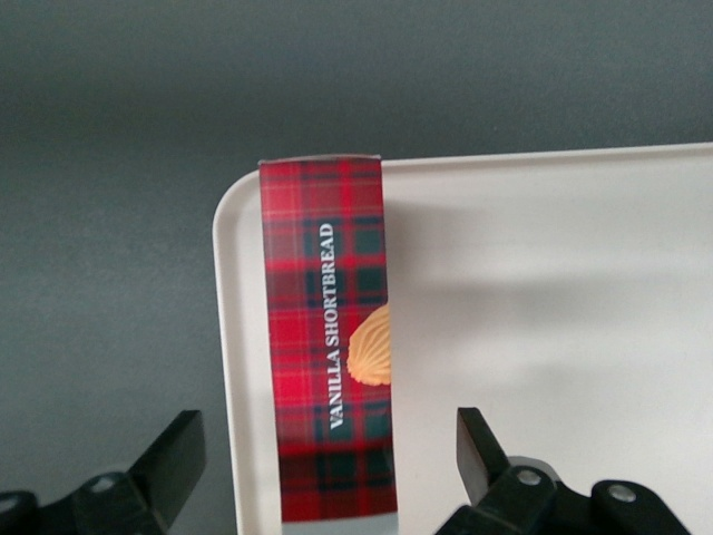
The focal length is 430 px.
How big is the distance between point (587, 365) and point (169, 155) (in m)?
0.26

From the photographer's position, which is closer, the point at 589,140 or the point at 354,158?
the point at 354,158

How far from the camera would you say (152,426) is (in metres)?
0.24

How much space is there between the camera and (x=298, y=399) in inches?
5.27

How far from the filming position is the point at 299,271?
0.13 meters

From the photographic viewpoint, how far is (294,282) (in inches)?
5.23

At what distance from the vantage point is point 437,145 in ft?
0.79

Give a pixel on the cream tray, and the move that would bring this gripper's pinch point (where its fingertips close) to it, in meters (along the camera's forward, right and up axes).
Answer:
(556, 334), offset (0.084, 0.125, 0.017)

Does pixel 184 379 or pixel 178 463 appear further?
pixel 184 379

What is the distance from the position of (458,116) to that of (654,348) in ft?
0.58

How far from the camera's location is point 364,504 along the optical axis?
0.443 feet

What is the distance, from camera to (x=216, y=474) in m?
0.24

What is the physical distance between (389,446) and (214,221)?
15.4 centimetres

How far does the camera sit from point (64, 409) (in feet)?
0.77

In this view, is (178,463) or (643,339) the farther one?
(643,339)

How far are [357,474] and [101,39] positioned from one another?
254 millimetres

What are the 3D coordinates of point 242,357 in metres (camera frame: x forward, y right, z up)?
(0.237, -0.064, -0.046)

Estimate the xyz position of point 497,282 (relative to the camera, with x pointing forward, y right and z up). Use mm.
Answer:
(245, 78, -5)

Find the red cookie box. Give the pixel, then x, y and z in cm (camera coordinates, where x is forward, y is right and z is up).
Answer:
(330,368), at (13.4, -0.9, -2.9)
